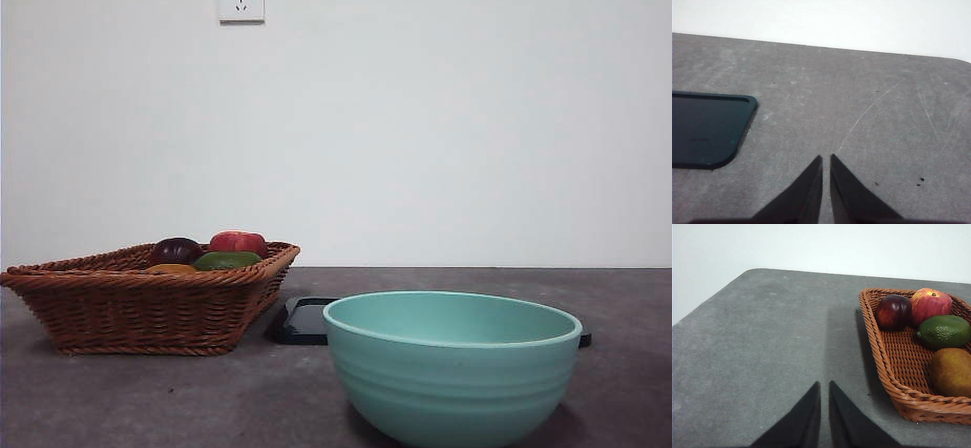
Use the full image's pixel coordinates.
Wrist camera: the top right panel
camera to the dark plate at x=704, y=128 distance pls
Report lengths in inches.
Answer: 11.9 in
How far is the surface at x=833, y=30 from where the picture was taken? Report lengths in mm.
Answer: 661 mm
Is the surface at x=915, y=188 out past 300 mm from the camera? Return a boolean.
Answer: false
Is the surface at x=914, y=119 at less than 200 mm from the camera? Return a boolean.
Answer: false
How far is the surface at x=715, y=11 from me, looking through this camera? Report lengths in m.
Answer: 0.630 m
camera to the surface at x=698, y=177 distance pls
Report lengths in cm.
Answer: 23.8 cm
